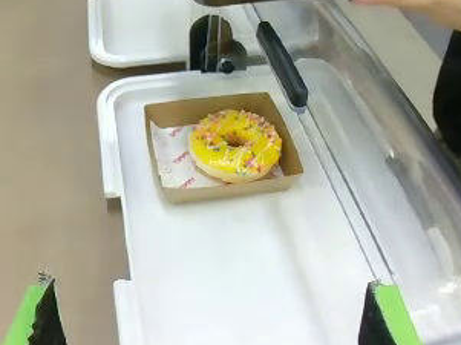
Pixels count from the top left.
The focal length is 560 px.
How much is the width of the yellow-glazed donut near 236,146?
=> Probably around 3.6 in.
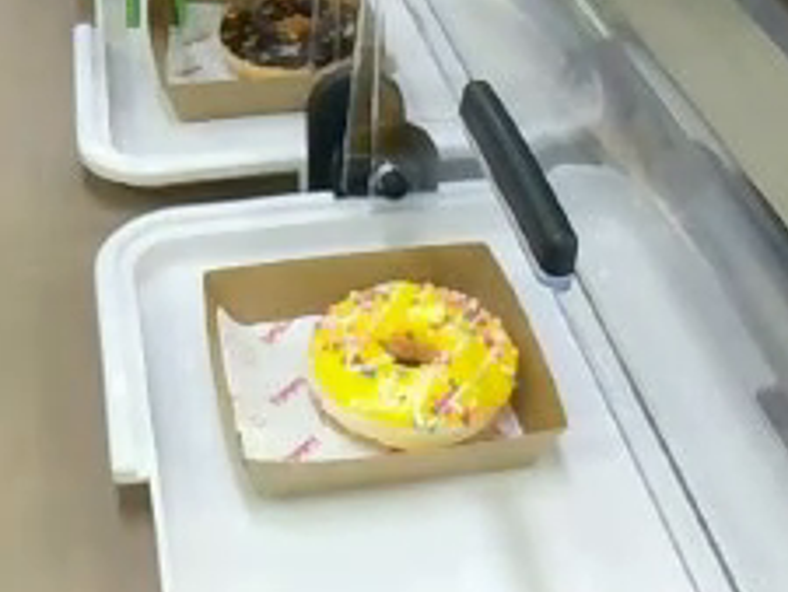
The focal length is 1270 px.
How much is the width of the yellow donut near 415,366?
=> Probably around 3.6 in.
